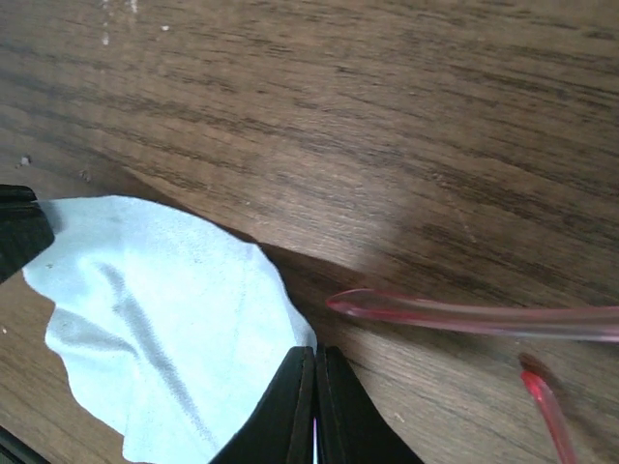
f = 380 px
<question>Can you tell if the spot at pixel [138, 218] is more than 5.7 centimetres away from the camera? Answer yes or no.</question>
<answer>Yes</answer>
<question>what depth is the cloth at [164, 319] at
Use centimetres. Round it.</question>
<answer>14 centimetres</answer>
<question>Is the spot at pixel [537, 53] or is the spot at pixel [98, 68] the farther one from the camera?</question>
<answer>The spot at pixel [98, 68]</answer>
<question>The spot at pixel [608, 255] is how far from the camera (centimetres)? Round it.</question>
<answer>8 centimetres</answer>
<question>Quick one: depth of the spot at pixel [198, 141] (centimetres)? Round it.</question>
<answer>11 centimetres</answer>
